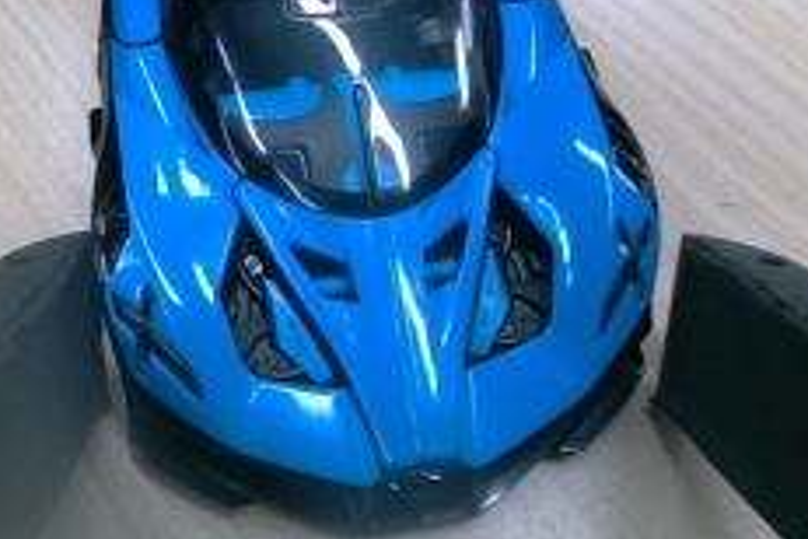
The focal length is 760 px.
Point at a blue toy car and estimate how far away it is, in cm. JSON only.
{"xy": [376, 208], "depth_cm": 8.8}
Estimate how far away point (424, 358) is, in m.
0.082
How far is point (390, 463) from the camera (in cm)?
8.0
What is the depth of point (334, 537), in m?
0.093
